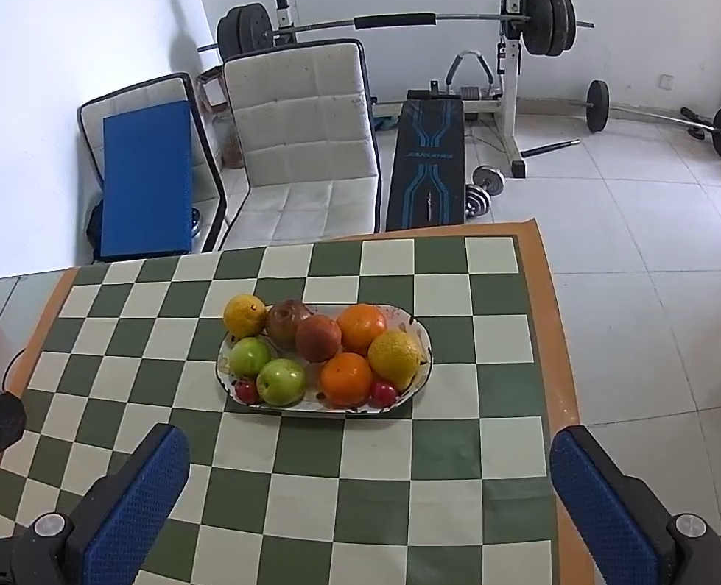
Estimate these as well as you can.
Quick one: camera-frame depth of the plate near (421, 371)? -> 528 mm
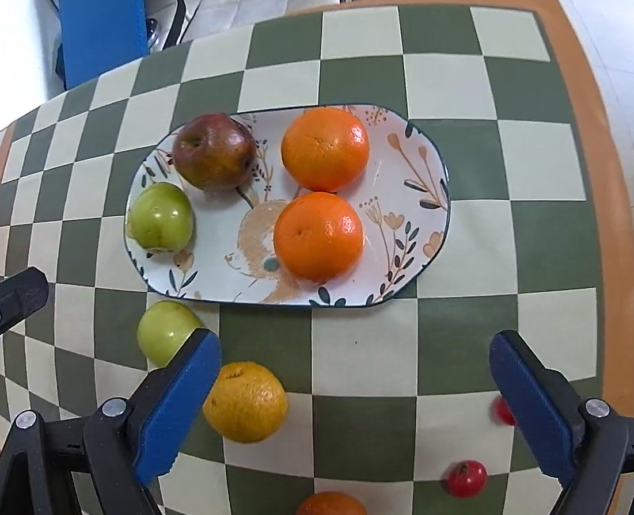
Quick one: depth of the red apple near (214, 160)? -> 242 mm
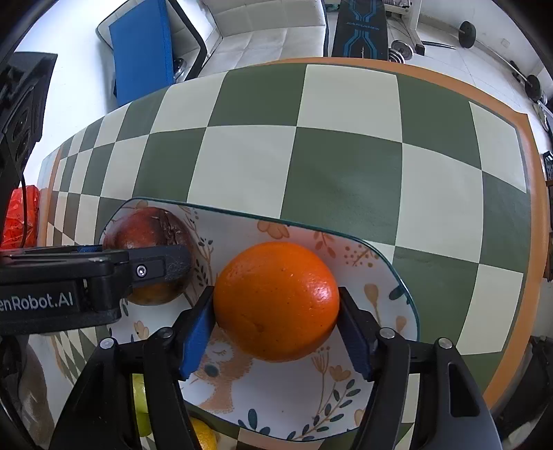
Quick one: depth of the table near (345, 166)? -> 133 mm
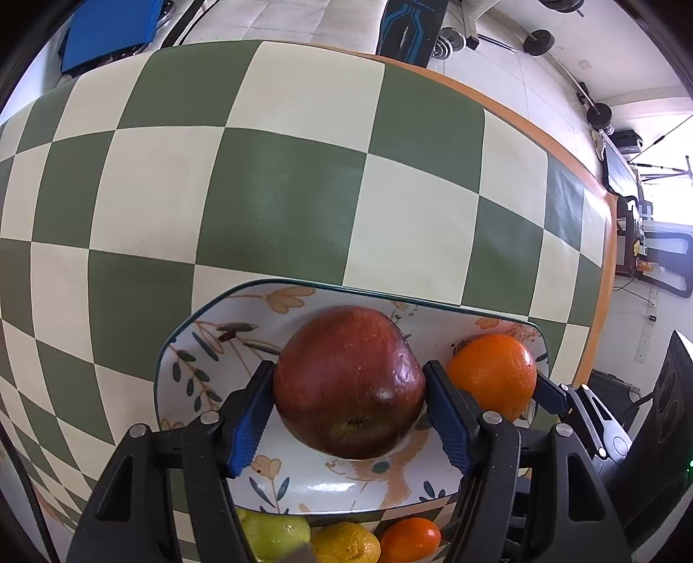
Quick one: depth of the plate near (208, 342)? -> 111 mm
